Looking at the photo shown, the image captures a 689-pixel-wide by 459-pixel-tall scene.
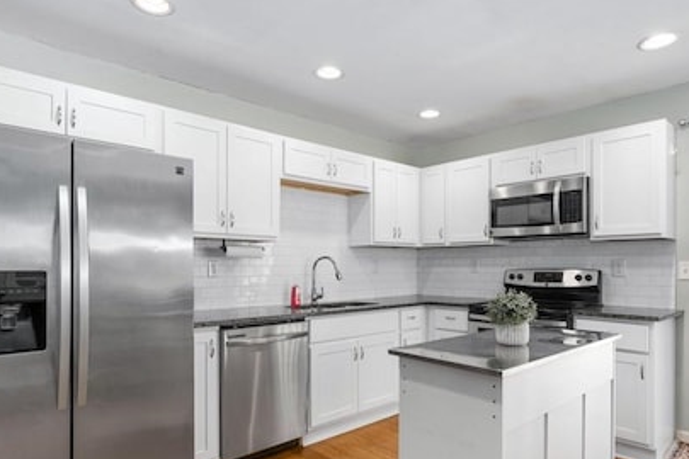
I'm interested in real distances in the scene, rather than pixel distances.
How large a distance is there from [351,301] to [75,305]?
2555 millimetres

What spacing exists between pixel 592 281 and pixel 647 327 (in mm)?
689

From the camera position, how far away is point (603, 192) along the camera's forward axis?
3.36 meters

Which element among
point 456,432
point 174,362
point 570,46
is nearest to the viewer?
point 456,432

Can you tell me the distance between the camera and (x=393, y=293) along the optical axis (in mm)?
4776

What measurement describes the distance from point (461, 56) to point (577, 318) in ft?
6.41

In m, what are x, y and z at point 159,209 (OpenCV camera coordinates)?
(-0.93, -0.09, 2.38)

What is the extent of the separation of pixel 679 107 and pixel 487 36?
1735mm

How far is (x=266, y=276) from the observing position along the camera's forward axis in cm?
374

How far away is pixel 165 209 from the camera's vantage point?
2400 millimetres

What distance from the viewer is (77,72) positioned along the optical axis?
295cm

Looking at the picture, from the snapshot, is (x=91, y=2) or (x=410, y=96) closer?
(x=91, y=2)

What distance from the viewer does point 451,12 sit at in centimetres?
246

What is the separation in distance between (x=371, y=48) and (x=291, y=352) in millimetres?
1991

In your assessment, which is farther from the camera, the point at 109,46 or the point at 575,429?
the point at 109,46

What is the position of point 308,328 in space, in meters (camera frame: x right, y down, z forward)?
(-0.25, 0.71, 3.20)

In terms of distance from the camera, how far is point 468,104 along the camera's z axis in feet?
12.6

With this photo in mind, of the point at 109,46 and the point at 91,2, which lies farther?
the point at 109,46

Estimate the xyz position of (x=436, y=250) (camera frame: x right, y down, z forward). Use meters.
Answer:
(0.99, 0.24, 4.92)

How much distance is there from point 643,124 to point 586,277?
45.1 inches

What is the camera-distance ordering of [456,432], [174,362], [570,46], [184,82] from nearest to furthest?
[456,432] < [174,362] < [570,46] < [184,82]

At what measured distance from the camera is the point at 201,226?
3.00 metres

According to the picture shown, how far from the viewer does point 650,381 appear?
2.80 metres
